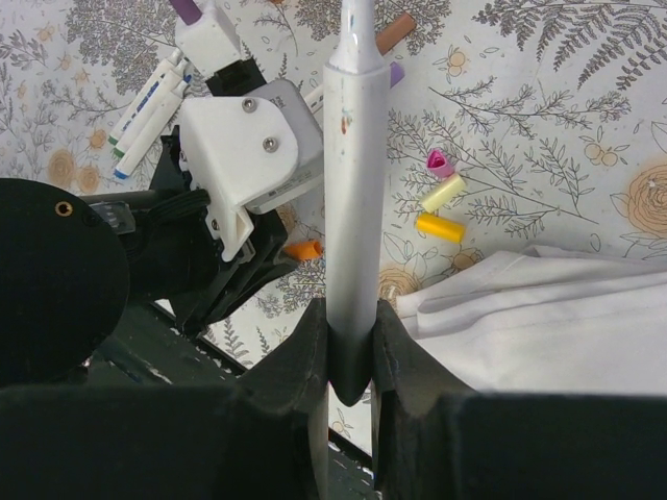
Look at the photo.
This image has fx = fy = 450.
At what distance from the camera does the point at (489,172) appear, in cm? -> 28.6 cm
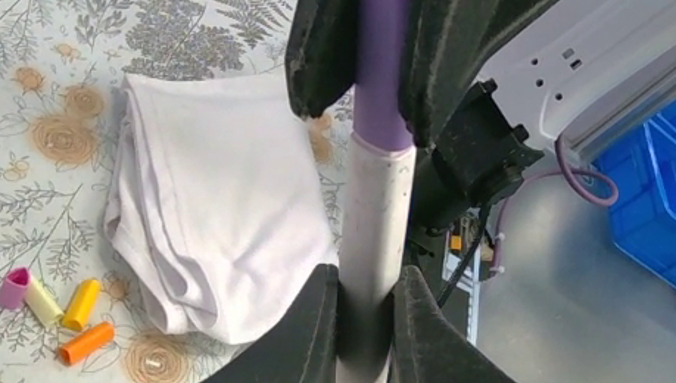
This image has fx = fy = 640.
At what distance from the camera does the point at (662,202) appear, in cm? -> 73.0 cm
